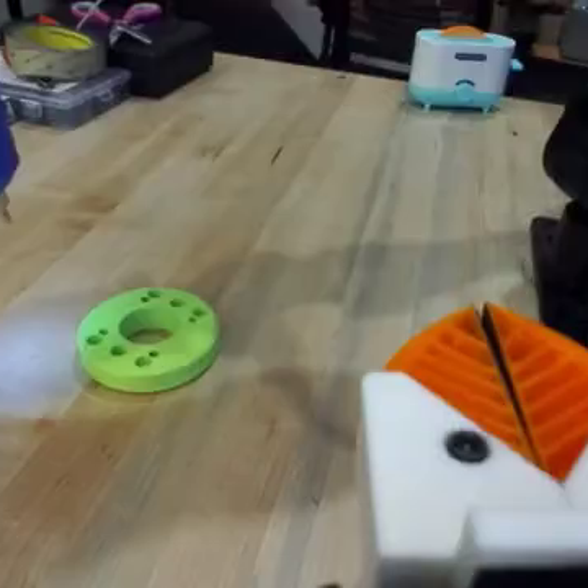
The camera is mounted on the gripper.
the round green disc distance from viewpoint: 41 cm
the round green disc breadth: 9 cm
